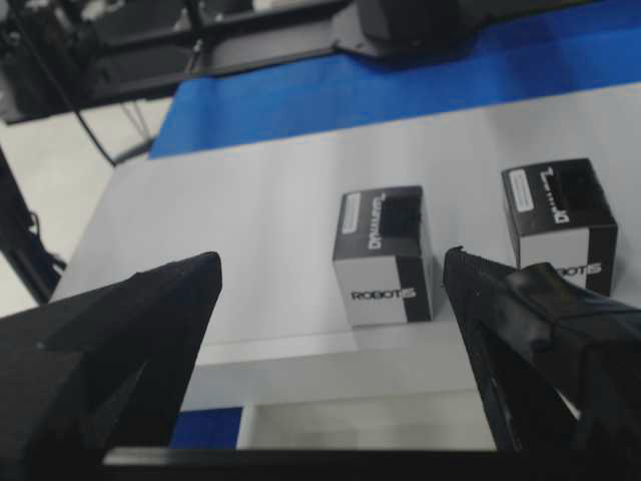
Prompt: Which object has the greater depth, pixel <514, 316> or pixel <498, 40>?
Response: pixel <498, 40>

Prompt: What is the depth value of pixel <29, 146> in mm? Roughly is fine. Spell it out.
Response: two thousand six hundred twenty-four millimetres

Prompt: Which one is deeper in the image, pixel <24, 320> or pixel <409, 59>?
Response: pixel <409, 59>

Prompt: Which one is closer to the lens, pixel <379, 308> or pixel <319, 207>, in this image?
Response: pixel <379, 308>

